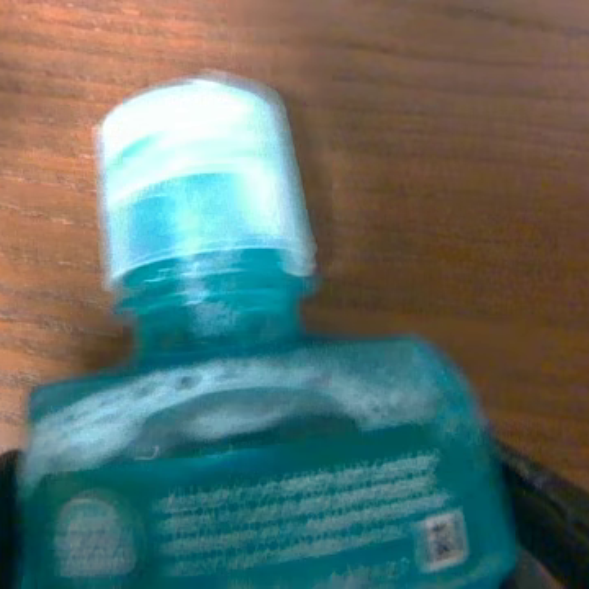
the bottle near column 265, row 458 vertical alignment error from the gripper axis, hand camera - up by 0.025 m
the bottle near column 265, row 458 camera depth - 0.065 m
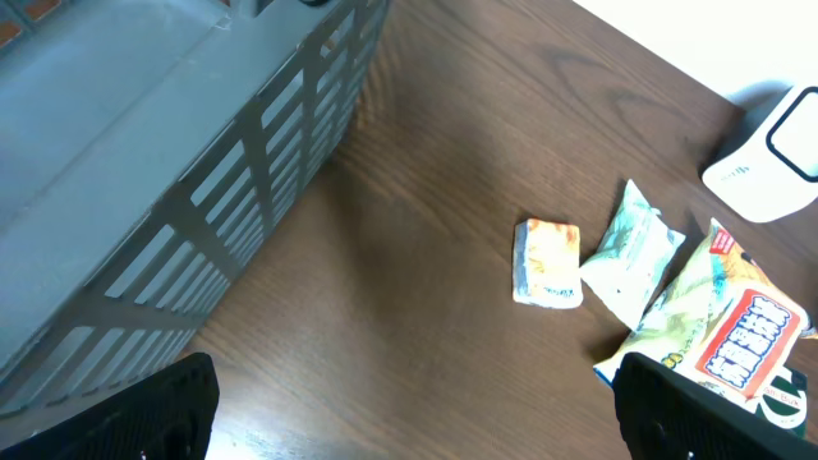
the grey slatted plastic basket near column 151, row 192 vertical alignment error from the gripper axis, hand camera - up by 0.044 m
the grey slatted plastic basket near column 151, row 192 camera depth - 0.080 m
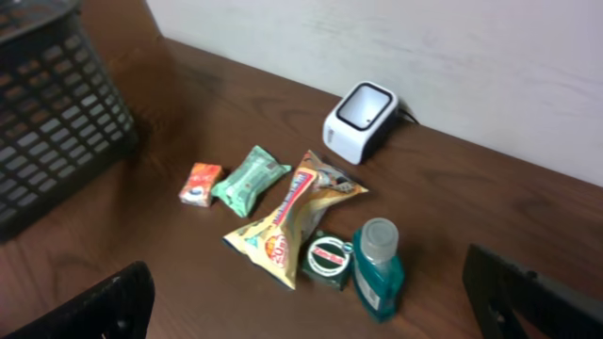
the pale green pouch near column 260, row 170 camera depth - 0.513 m
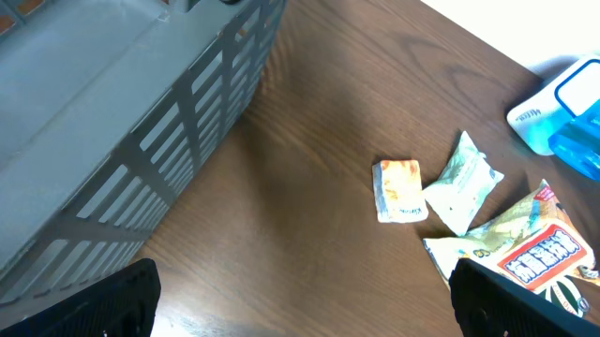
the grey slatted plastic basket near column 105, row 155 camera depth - 0.083 m
